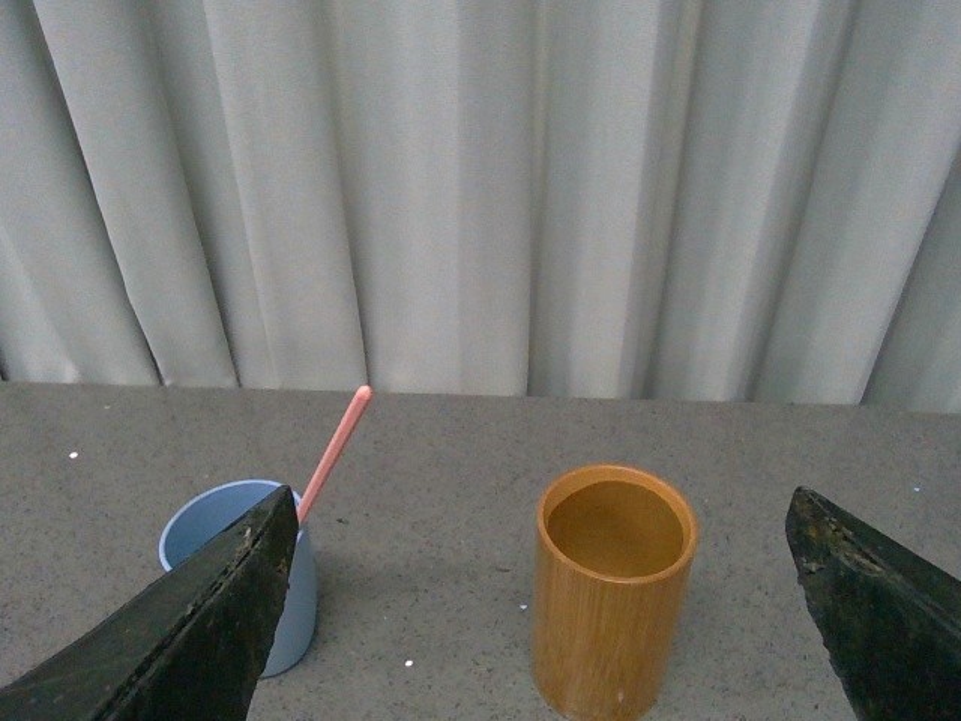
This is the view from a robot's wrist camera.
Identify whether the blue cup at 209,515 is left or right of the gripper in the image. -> left
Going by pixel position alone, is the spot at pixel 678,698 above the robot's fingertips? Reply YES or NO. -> NO
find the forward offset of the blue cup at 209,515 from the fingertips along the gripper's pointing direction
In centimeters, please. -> roughly 19.0cm
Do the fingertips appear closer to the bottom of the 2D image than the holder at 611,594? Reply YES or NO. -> NO
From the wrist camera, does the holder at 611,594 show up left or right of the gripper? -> right
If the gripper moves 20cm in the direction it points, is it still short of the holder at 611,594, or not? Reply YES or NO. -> NO
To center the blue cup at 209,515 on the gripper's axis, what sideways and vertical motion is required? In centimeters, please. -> left by 17.3cm / down by 18.8cm
